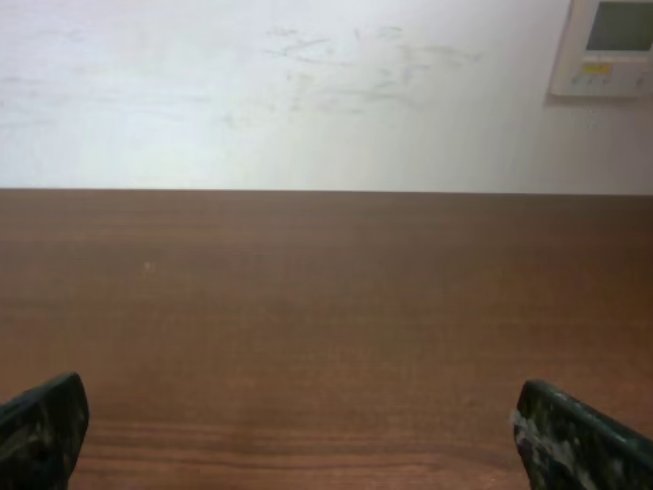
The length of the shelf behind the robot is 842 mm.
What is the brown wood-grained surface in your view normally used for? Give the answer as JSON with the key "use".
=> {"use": "supporting things placed on it"}
distance camera the point at column 498, row 157
Use inches. Leave out the unit.
=> 24
Find the depth of the point at column 212, row 306. Use inches. Leave out the unit.
=> 15
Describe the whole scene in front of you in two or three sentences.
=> A brown, wood-grained surface fills most of the view, with nothing resting on the part between the two dark gripper fingers. Behind it is a pale wall with some grey scuff marks, and a white device with a dark screen is partly visible at the upper right.
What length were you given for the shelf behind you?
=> 842 mm
how far away is the point located at column 635, row 49 from the camera in this shot
Use inches. Leave out the unit.
=> 22
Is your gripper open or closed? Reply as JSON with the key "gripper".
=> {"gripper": "open"}
For this image, determine the depth of the point at column 114, row 410. Use inches. Leave out the unit.
=> 11
